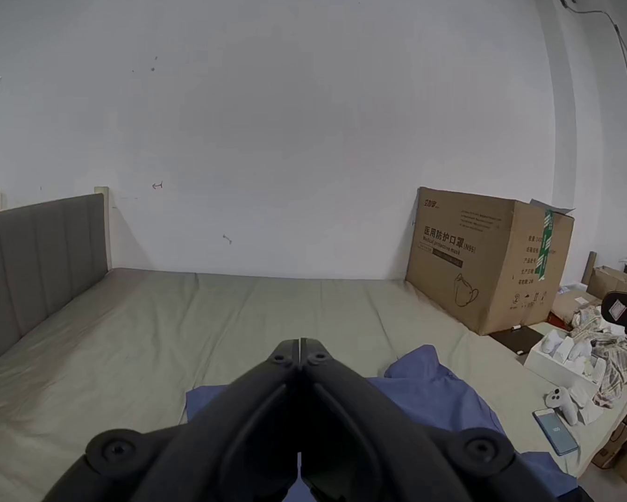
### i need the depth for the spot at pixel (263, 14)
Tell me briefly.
Looks like 895 millimetres.

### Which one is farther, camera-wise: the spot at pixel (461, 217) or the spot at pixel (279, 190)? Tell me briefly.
The spot at pixel (279, 190) sits farther back.

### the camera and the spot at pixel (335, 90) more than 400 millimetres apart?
yes

